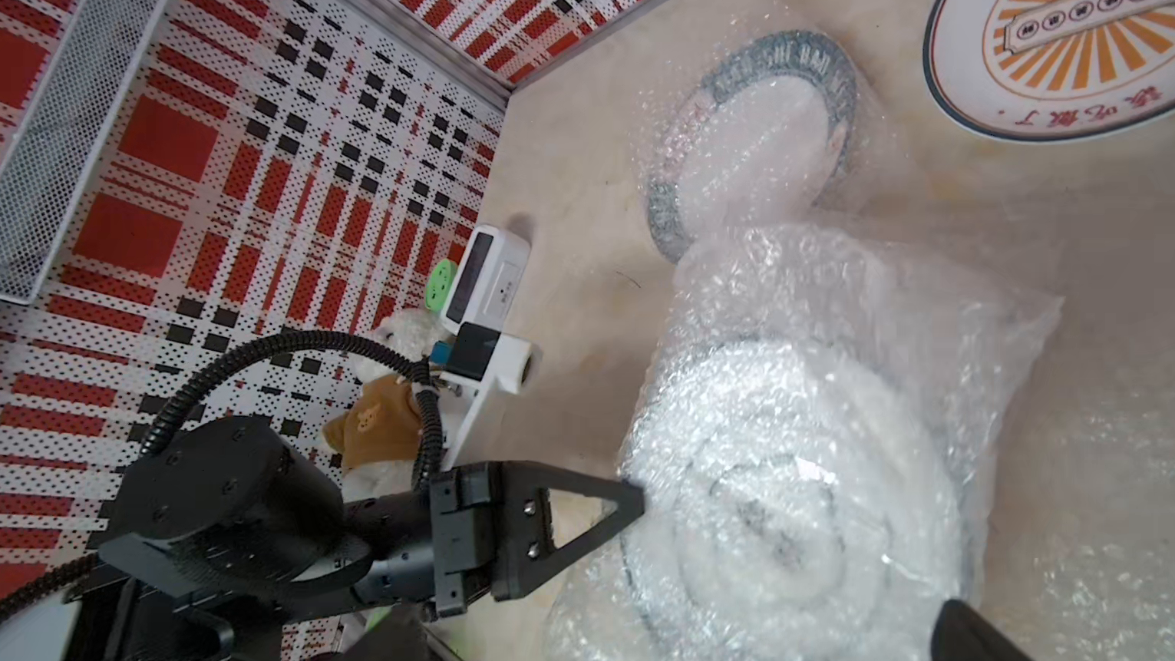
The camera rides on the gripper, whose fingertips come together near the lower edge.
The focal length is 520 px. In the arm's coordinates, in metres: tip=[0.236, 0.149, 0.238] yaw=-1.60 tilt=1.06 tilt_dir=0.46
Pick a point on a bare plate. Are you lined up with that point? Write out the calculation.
Bare plate: at (1136, 8)
Spot straight below the gripper: (964, 617)
Gap right in the image ≈ 0.145 m
Gap up in the image ≈ 0.281 m
Image right, in the arm's axes = (cos(yaw), sin(yaw)) = (cos(-1.60), sin(-1.60)) = (-0.029, -1.000)
Image up, in the arm's axes = (-sin(yaw), cos(yaw)) = (1.000, -0.029)
Move = gap right × image right + gap up × image up = 0.145 × (-0.029, -1.000) + 0.281 × (1.000, -0.029) = (0.277, -0.153) m
Goal = tip + move = (0.236, 0.149) + (0.277, -0.153) = (0.513, -0.004) m
Distance to move = √(0.277² + (-0.153)²) = 0.316 m
Lined up (within 0.02 m)? 0.316 ≥ 0.02, so no
